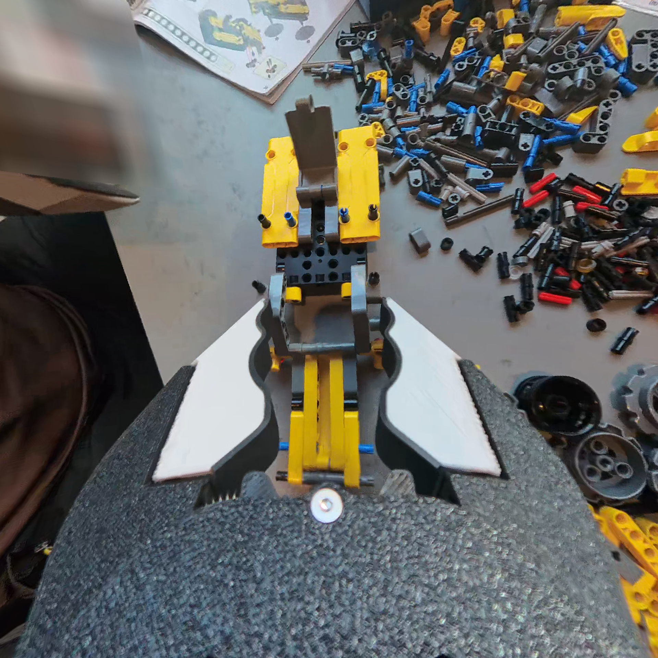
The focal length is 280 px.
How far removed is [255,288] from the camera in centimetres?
19.4

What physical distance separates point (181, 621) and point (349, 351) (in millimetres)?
128

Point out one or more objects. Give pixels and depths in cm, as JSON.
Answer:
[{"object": "instruction booklet", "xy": [242, 43], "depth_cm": 23.6}, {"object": "grey table", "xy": [199, 171], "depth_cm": 22.5}]

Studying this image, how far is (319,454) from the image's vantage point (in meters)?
0.156

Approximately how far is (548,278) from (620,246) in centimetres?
3.7

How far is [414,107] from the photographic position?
0.197 m

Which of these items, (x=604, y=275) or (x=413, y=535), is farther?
(x=604, y=275)

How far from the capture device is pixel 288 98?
223 mm

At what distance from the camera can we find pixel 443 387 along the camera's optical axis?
0.083 metres

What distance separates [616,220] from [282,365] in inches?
8.62

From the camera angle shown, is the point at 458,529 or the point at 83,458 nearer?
the point at 458,529

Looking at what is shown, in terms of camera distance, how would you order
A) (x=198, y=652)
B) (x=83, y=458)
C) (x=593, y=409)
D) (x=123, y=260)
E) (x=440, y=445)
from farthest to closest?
(x=83, y=458)
(x=123, y=260)
(x=593, y=409)
(x=440, y=445)
(x=198, y=652)

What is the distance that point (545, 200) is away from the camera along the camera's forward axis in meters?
0.175

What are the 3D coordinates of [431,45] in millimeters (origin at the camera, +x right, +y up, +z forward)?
(77, 214, 208)

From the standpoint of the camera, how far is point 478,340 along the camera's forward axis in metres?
0.168

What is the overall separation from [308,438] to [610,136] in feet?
0.871

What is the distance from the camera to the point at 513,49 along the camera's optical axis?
19.0cm

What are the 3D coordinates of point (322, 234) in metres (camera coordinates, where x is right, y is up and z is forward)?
(-0.004, 0.057, 0.166)
